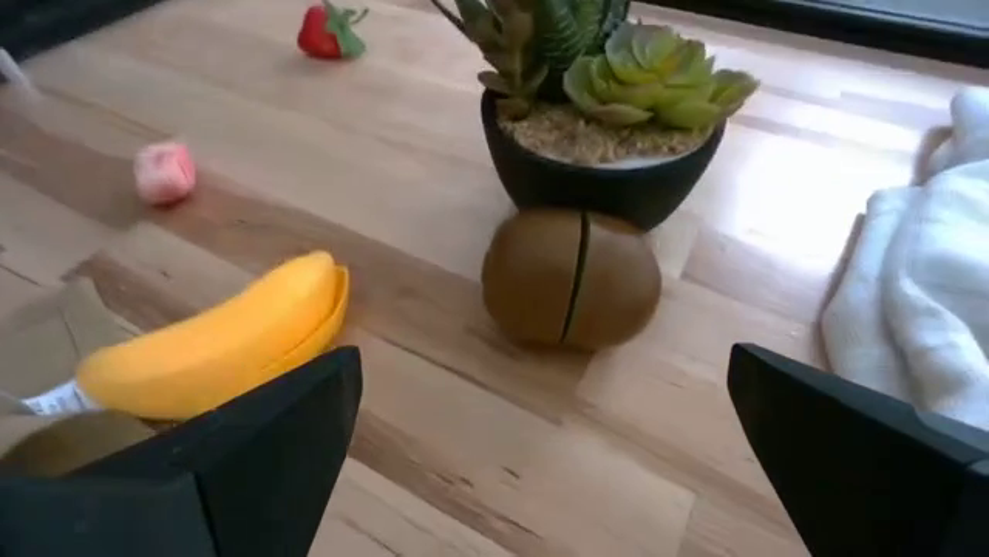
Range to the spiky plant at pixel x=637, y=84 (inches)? In camera coordinates, the spiky plant at pixel x=637, y=84 has a depth of 7.2 in.
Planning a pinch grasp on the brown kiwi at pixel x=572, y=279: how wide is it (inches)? The true width of the brown kiwi at pixel x=572, y=279 is 2.5 in.
